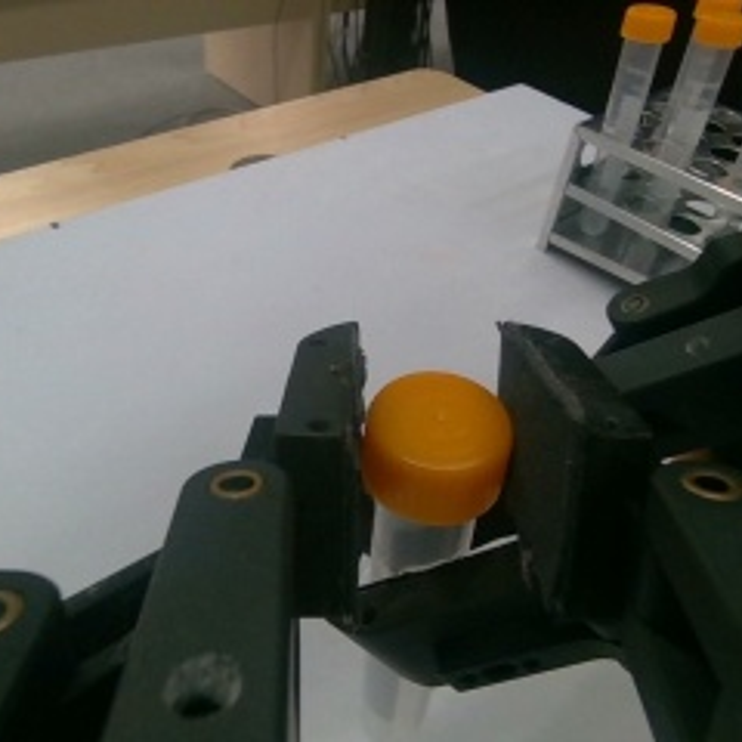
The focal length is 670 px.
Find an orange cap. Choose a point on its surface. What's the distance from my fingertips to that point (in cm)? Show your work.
Where the fingertips would meet: at (421, 408), depth ≈ 11.2 cm
Orange cap: at (437, 440), depth ≈ 8.3 cm
Ahead = object depth - fingertip depth = 8.3 - 11.2 = -2.9 cm
Right of the fingertips ≈ -0.1 cm
Down from the fingertips ≈ 0.2 cm
Distance = √(ahead² + right² + down²) = √((-2.9)² + (-0.1)² + 0.2²) = 2.9 cm
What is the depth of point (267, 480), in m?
0.072
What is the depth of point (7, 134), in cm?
180.1
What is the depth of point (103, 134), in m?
1.853
